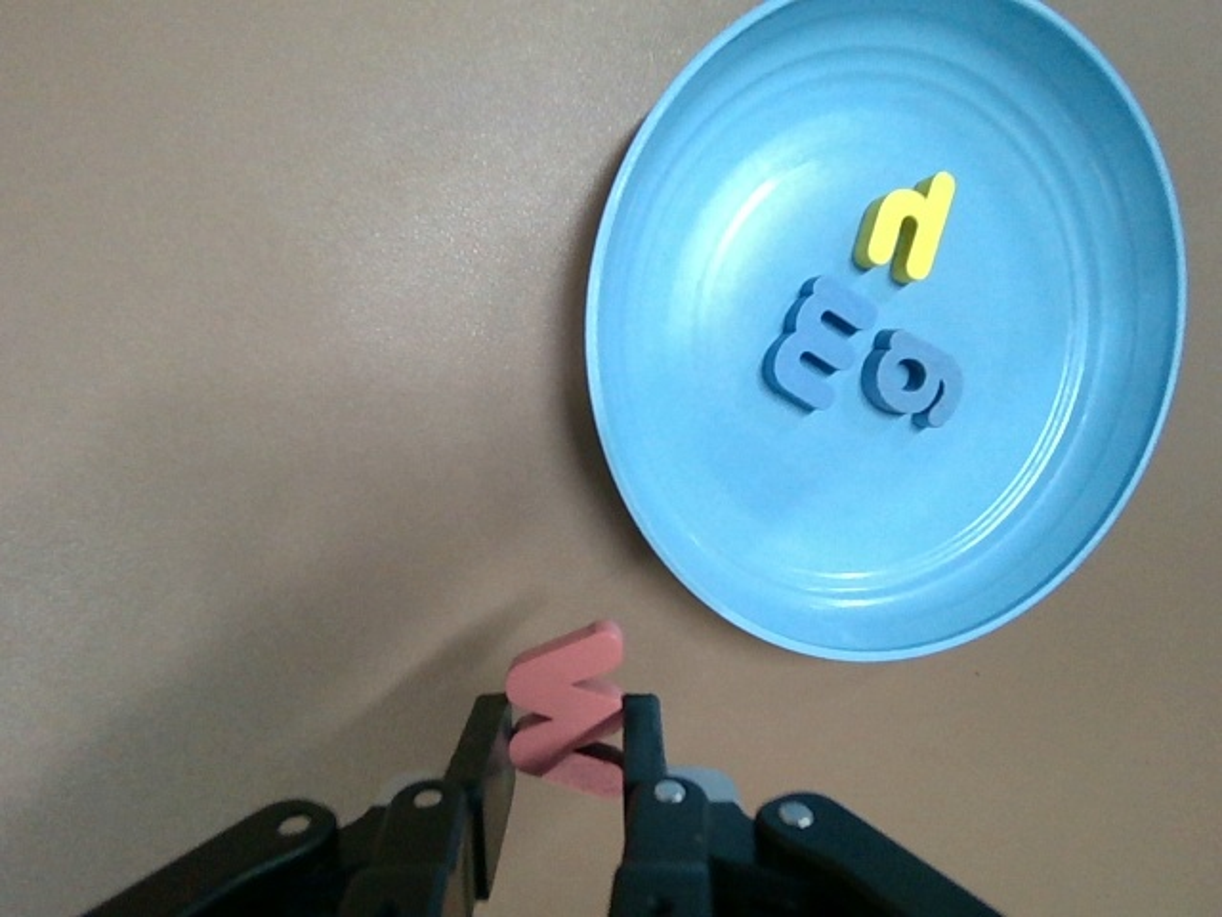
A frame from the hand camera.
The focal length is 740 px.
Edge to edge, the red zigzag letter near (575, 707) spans 0.020 meters.
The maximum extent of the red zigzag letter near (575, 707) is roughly 0.031 meters.
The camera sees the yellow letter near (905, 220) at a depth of 0.227 meters.
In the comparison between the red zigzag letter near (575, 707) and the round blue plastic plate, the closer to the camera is the red zigzag letter.
